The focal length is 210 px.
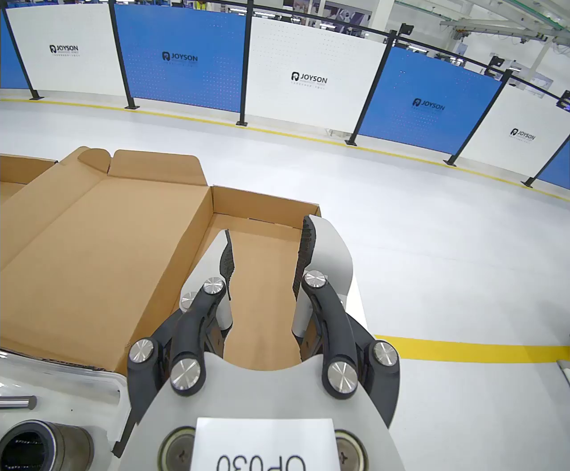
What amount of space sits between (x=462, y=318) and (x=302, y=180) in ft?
4.670

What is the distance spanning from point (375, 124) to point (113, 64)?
296.0cm

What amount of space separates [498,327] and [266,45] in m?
2.845

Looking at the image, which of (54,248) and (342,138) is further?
(342,138)

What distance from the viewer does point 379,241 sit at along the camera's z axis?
1.435 metres

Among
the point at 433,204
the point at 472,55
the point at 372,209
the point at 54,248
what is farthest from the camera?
the point at 472,55

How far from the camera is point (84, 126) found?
2.030 m

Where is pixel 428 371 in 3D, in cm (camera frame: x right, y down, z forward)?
(63.9, 55.7, 84.2)

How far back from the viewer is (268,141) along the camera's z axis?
7.639 feet

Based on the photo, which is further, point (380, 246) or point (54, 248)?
point (380, 246)

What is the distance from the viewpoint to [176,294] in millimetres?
305

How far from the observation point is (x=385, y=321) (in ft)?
3.396

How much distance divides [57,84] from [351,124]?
3.440 meters

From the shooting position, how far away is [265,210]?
43.0 cm

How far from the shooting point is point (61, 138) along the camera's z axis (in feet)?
6.044

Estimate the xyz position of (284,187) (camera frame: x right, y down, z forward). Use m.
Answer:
(0.092, -0.371, 1.765)

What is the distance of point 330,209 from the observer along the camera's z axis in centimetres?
163.5

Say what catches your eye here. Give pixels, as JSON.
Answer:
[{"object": "cylinder", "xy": [45, 441]}]
